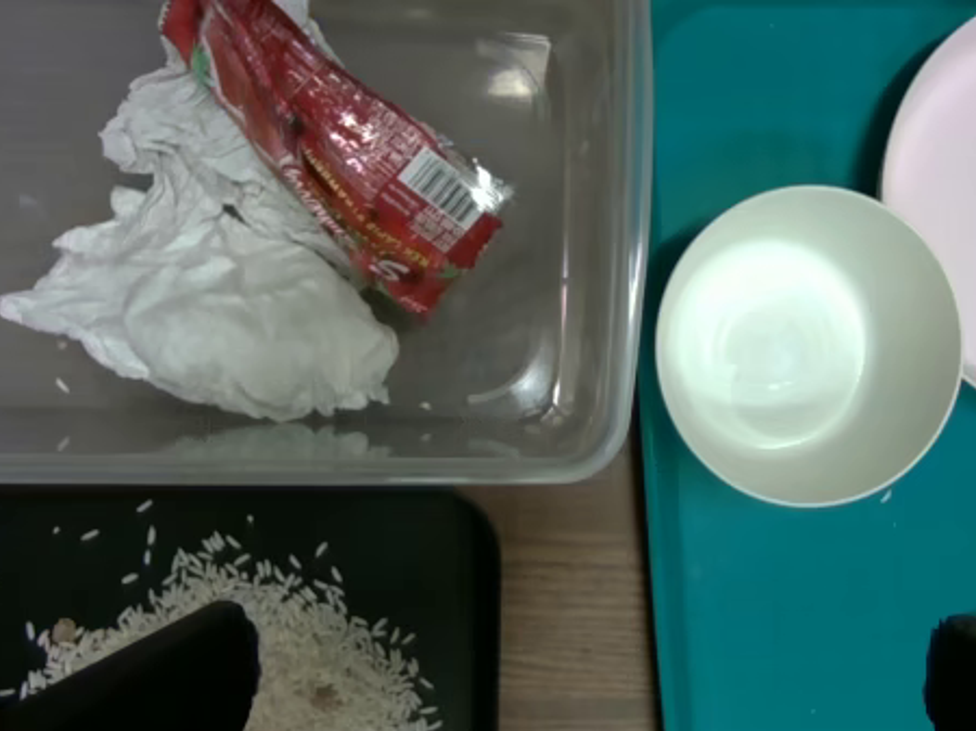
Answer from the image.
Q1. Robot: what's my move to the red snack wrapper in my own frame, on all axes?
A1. 70 millimeters to the left; 21 millimeters up; 195 millimeters forward

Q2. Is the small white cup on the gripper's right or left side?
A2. right

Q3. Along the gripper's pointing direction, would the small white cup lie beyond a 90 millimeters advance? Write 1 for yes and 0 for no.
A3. 1

